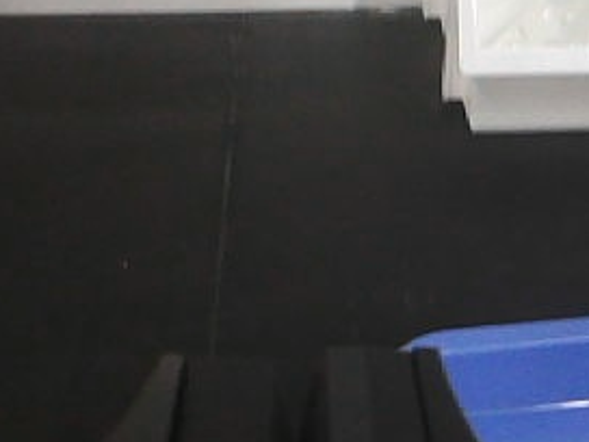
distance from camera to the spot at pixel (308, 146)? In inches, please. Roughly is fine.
26 in.
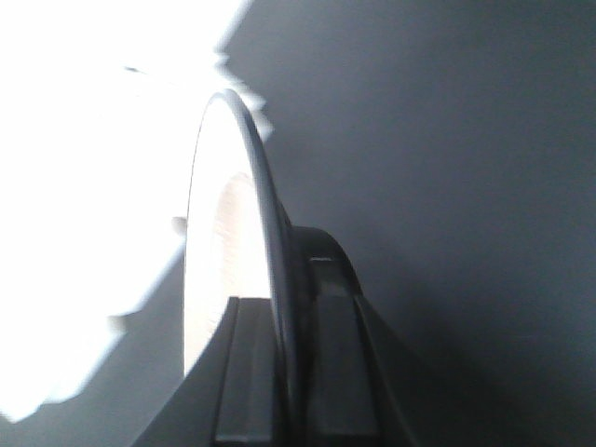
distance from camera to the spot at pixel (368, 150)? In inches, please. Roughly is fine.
14 in.
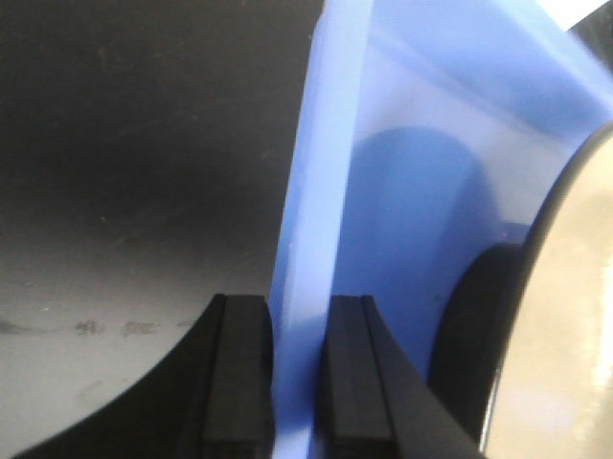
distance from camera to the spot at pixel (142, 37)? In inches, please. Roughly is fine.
12 in.
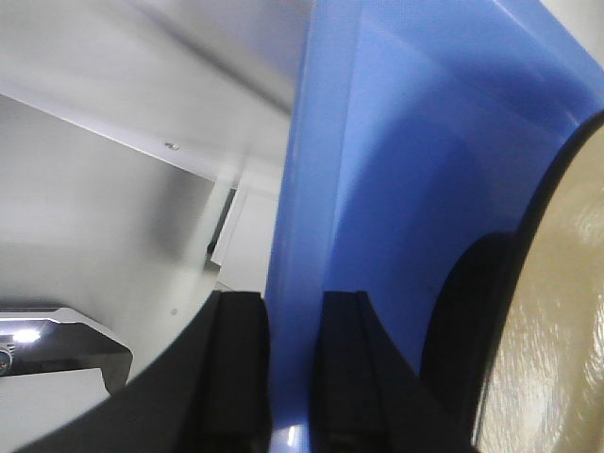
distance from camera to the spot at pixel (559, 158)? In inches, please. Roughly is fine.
5 in.
